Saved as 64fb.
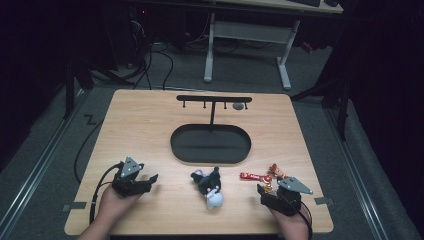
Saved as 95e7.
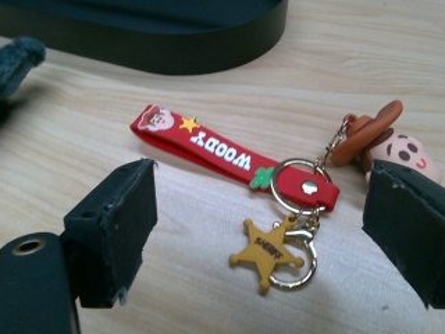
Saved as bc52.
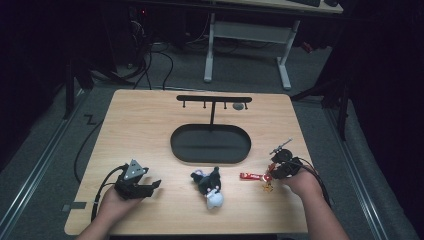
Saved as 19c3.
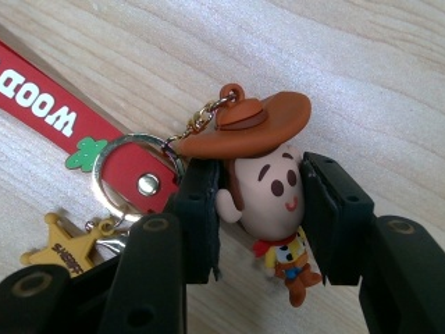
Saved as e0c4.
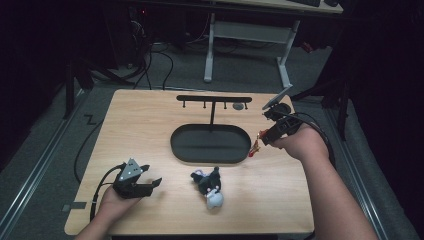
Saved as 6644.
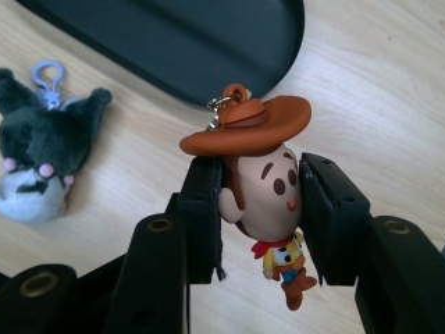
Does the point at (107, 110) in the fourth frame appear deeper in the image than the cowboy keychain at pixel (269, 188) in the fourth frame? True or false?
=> true
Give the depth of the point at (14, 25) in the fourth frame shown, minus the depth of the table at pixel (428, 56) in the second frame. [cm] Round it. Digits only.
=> -10
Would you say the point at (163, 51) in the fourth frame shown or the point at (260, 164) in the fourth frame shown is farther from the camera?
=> point at (163, 51) in the fourth frame shown
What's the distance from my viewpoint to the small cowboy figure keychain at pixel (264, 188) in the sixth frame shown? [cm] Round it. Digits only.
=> 9
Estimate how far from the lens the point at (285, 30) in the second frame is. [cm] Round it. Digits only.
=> 23
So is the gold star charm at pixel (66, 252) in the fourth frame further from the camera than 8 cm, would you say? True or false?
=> true
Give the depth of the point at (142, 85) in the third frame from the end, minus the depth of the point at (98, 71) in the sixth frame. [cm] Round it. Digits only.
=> -18
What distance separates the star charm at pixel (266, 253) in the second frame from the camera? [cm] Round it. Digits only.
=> 12
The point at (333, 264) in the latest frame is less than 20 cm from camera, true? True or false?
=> true
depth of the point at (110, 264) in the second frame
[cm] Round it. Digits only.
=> 7
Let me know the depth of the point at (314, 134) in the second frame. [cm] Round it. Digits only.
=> 17
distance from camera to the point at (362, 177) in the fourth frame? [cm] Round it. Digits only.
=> 11
